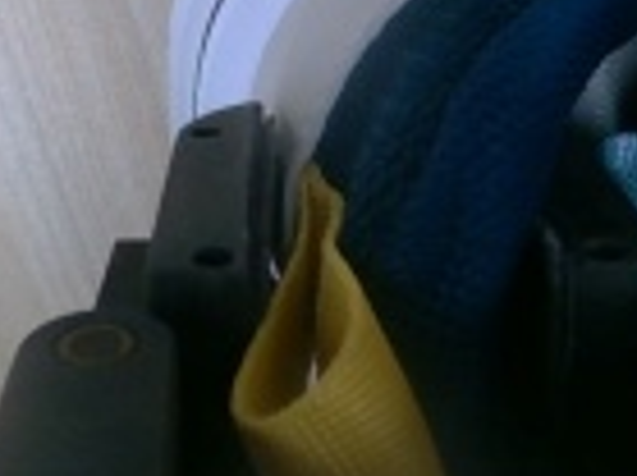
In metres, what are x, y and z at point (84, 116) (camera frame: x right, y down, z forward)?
(-0.042, -0.022, 0.175)

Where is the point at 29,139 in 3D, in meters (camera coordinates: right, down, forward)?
(-0.052, -0.018, 0.177)

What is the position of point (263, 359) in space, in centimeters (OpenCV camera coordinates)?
(-0.4, 0.9, 7.6)

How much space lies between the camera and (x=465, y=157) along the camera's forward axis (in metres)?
0.08

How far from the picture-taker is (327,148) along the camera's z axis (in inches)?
3.45

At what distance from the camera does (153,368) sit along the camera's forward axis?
0.07 metres

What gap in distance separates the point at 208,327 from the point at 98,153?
10.6cm

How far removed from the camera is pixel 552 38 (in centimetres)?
7.9

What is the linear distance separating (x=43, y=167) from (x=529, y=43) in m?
0.12

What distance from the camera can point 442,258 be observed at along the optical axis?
7.8cm

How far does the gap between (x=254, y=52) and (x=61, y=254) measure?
0.07 metres

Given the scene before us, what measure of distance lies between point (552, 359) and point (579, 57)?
0.079ft

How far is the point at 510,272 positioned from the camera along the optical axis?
80 mm

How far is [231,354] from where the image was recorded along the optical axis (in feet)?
0.26

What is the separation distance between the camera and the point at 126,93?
6.80 inches

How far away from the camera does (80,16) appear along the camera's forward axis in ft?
0.55
